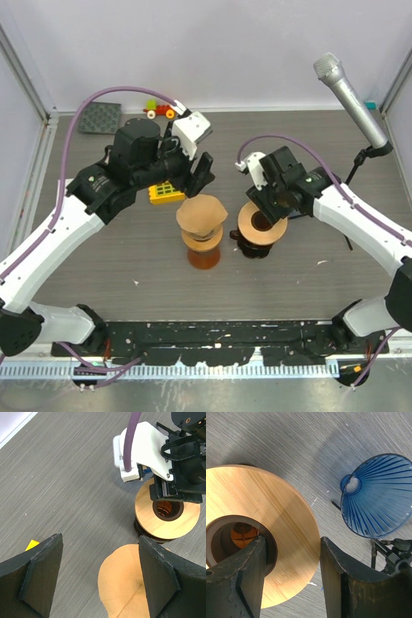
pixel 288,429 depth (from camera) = 9.1 inches
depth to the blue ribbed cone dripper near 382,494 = 9.8 inches
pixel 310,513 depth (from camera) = 5.0 inches
